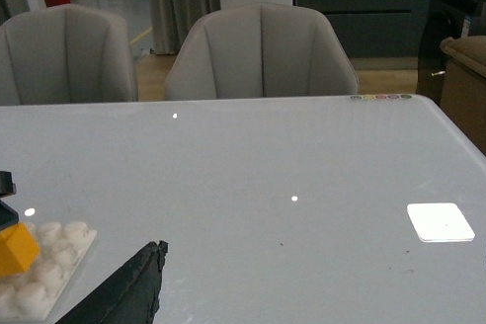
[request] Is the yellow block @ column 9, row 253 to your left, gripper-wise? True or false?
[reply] true
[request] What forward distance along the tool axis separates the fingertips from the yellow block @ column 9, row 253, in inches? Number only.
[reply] 7.2
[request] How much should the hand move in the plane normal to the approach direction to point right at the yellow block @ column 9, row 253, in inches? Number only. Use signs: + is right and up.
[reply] (-9.7, -7.1)
